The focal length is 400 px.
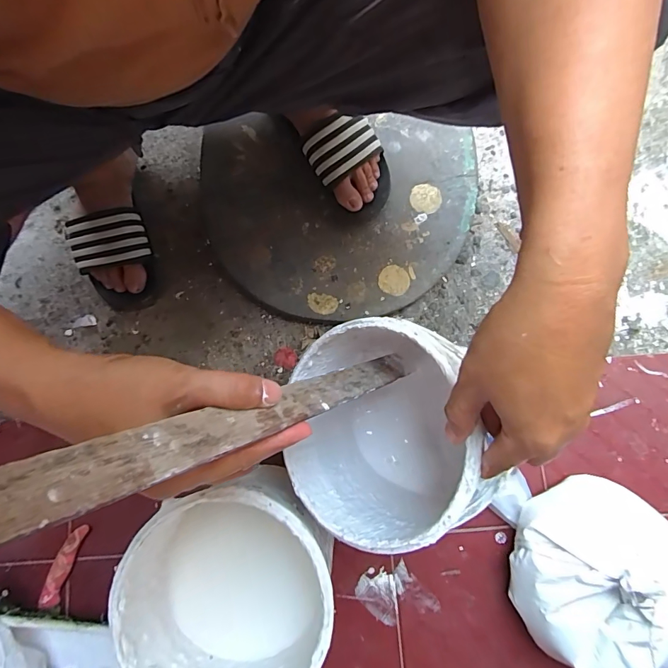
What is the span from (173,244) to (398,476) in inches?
18.14

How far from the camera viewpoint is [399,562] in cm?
50.4

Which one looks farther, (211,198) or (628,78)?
(211,198)

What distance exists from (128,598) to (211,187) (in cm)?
50.5

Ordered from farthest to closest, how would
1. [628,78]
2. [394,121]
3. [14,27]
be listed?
[394,121] > [14,27] > [628,78]

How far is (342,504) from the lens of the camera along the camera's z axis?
37.6 centimetres

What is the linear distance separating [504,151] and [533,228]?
545 millimetres

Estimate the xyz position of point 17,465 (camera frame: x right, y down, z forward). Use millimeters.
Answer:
(-119, 49, 151)

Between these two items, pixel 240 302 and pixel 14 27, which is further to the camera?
pixel 240 302

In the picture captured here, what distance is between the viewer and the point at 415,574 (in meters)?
0.501

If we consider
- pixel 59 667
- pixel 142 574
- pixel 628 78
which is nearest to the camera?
pixel 628 78

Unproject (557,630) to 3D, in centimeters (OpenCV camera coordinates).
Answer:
(23.2, 30.8, 41.8)

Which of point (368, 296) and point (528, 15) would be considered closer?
point (528, 15)

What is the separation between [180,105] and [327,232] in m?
0.261

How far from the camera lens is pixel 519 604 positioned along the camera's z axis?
1.479 feet

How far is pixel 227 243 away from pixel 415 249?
27.1cm

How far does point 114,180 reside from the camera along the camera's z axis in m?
0.564

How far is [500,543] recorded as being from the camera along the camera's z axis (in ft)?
1.658

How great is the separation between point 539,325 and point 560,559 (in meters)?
0.364

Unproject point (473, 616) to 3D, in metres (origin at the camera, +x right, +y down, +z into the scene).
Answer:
(0.170, 0.346, 0.492)

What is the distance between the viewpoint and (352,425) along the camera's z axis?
0.471m

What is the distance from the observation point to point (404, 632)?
0.491m

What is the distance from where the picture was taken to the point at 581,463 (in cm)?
51.6
